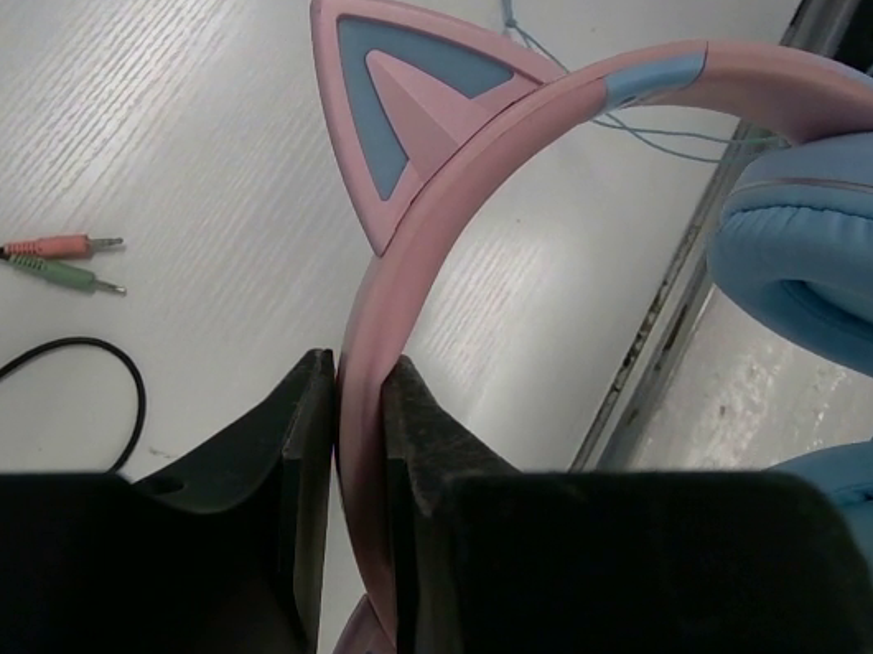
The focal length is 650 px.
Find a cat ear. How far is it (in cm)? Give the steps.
Location: (414, 78)
Edges: (313, 2), (457, 149)
Apparent size = sqrt((457 - 313)^2 + (149 - 2)^2) = 206 px
Actual size: about 4.0 cm
Distance from the camera = focal length * actual size / apparent size = 650 * 4.0 / 206 = 12.6 cm
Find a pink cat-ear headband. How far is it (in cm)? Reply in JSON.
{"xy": [438, 104], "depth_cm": 12.8}
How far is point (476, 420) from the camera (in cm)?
33.6
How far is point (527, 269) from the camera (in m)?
0.349
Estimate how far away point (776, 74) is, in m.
0.134
